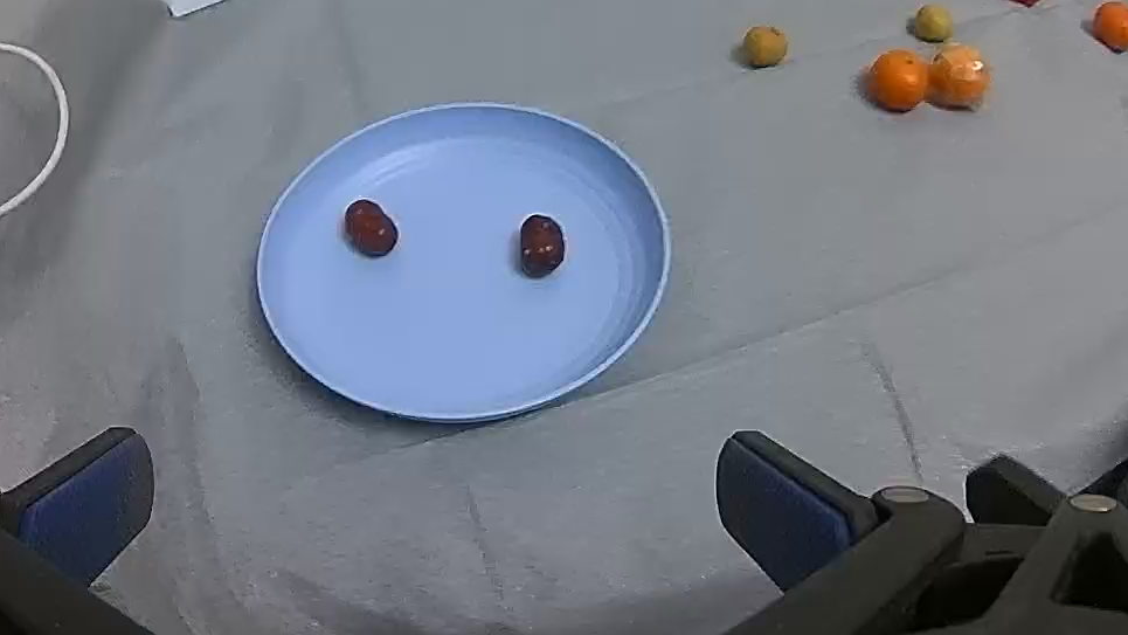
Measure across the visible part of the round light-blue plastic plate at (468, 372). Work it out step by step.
Actual size ≈ 19.9 cm
Edges: (256, 264), (669, 264)
Size in the image = 669 - 256 = 413 px
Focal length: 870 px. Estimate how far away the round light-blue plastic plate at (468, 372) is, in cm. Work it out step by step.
Depth = focal length × actual size / size in the image = 870 × 19.9 / 413 = 41.9 cm
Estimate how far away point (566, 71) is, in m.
0.534
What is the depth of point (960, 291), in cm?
38.6
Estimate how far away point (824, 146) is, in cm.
46.6
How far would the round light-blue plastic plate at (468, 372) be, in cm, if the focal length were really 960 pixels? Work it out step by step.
Depth = focal length × actual size / size in the image = 960 × 19.9 / 413 = 46.3 cm
